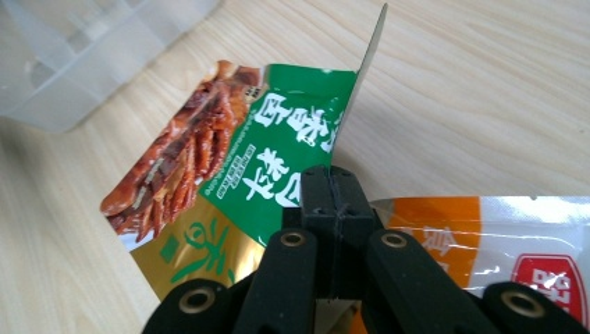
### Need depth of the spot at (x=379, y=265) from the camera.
2.5 in from the camera.

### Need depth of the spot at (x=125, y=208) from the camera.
8.9 in from the camera.

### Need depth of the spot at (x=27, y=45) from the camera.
12.6 in from the camera.

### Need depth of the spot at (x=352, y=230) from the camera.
3.0 in from the camera.

